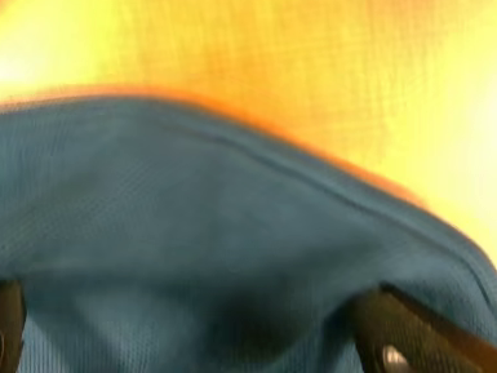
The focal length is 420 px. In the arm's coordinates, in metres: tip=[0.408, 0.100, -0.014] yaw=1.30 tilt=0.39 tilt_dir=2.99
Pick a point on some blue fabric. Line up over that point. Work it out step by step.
Blue fabric: at (190, 243)
Going straight down, the gripper lands at: (195, 289)
Offset right in the image ≈ -0.001 m
Offset up in the image ≈ 0.011 m
Image right, in the arm's axes = (cos(yaw), sin(yaw)) = (cos(1.30), sin(1.30)) = (0.267, 0.964)
Image up, in the arm's axes = (-sin(yaw), cos(yaw)) = (-0.964, 0.267)
Move = offset right × image right + offset up × image up = -0.001 × (0.267, 0.964) + 0.011 × (-0.964, 0.267) = (-0.011, 0.002) m
New position = tip + move = (0.408, 0.100) + (-0.011, 0.002) = (0.397, 0.102) m
Distance to move = √((-0.011)² + 0.002²) = 0.011 m
Already lined up (within 0.02 m)? 0.011 < 0.02, so yes
